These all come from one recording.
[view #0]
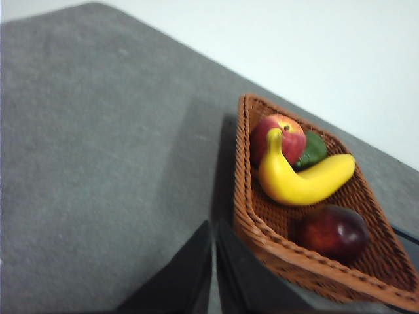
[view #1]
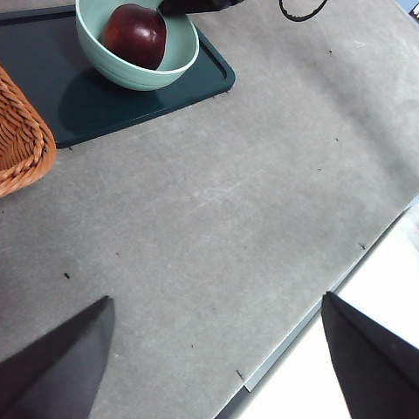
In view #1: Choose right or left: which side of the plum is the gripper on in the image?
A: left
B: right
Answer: B
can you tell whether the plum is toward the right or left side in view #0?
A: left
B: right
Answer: B
